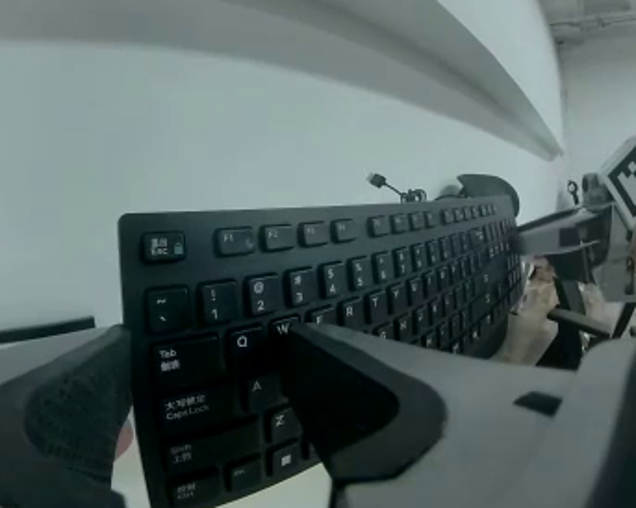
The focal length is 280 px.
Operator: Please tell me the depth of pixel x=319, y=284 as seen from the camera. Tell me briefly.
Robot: The camera is 0.11 m from pixel x=319, y=284.
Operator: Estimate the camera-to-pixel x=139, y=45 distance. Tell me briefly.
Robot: Around 0.24 m.
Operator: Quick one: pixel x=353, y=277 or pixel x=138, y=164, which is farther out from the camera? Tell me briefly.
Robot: Farther: pixel x=138, y=164
